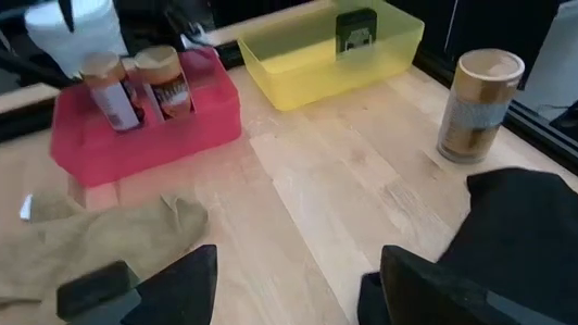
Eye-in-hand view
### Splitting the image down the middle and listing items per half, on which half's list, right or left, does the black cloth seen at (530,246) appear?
Right

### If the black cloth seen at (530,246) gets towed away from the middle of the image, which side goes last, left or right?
Left

